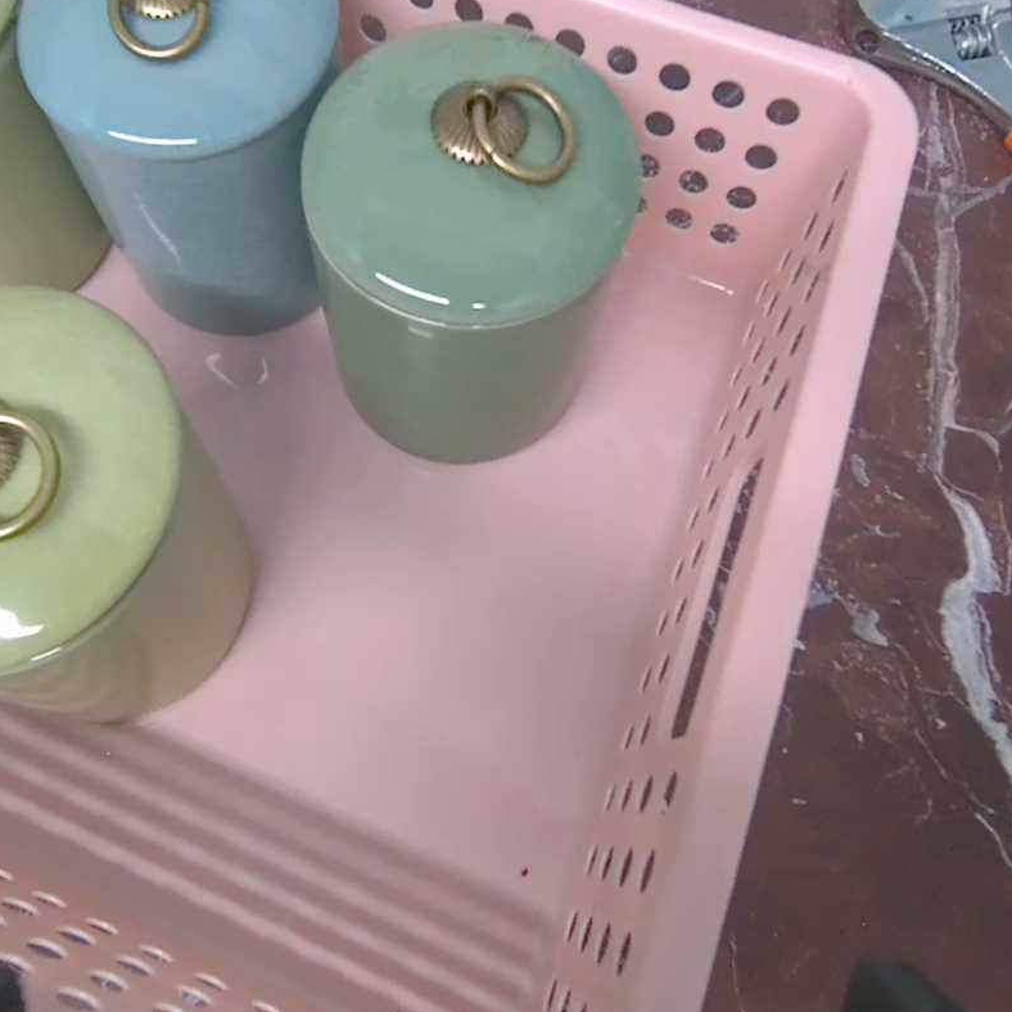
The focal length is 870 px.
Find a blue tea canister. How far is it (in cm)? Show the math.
Location: (180, 8)
Edges: (36, 98), (310, 118)
Apparent size = √((310 − 36)² + (118 − 98)²) = 275 px
Physical size ≈ 6.5 cm
Depth = focal length × physical size ÷ apparent size = 870 × 6.5 ÷ 275 = 20.6 cm
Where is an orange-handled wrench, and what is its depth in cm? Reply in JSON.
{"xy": [933, 30], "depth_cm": 31.4}
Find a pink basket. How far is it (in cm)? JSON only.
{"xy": [351, 907], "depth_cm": 23.0}
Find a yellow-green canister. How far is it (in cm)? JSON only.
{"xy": [17, 549], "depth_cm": 16.2}
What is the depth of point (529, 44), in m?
0.207
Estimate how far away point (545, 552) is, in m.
0.260
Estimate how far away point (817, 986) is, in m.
0.226
